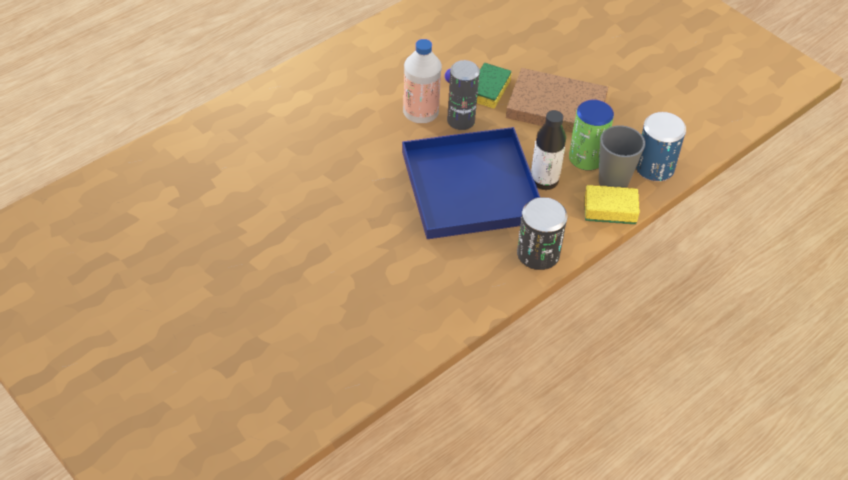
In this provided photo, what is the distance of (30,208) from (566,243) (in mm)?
934

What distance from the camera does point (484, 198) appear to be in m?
2.113

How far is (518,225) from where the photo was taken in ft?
6.807

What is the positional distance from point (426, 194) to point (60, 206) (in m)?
0.641

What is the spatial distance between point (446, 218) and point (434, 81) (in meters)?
0.266

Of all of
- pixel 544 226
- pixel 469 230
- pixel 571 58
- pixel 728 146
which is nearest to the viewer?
pixel 544 226

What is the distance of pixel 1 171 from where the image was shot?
308.4 cm

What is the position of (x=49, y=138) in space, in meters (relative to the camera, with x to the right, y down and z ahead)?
(-0.999, -0.271, 3.167)

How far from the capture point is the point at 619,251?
297.7 centimetres

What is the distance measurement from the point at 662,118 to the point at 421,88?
1.432ft

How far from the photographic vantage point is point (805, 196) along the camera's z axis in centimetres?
311.9

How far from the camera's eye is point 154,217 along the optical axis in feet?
6.770

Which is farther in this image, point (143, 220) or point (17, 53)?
point (17, 53)

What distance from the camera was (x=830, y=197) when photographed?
122.83 inches

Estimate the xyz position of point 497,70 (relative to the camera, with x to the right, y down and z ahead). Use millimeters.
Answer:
(142, -328, 2298)

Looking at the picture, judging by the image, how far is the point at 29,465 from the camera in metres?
2.537

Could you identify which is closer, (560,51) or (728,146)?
(728,146)
